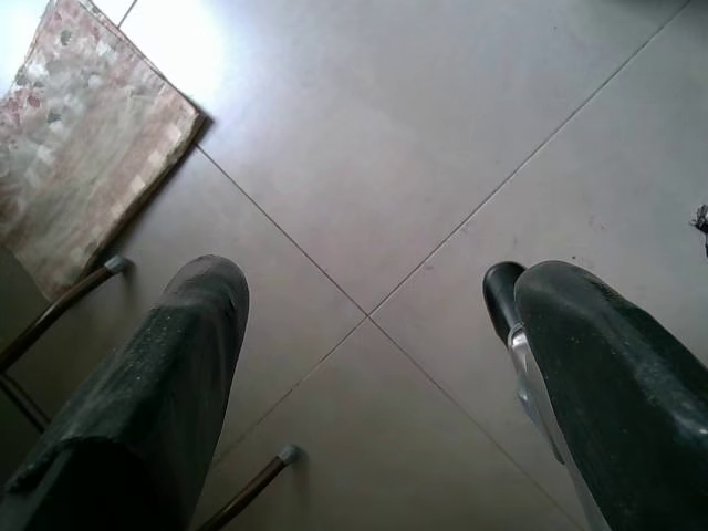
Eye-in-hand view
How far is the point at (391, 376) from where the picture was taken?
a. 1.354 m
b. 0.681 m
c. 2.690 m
b.
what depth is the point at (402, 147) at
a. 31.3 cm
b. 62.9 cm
b.
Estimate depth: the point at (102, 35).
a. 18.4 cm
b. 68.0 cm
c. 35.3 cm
b.
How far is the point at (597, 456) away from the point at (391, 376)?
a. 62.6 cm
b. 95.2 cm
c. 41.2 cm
a.
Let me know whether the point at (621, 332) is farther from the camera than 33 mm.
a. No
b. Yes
b.
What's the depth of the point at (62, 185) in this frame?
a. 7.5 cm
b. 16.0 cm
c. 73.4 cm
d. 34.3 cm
c.
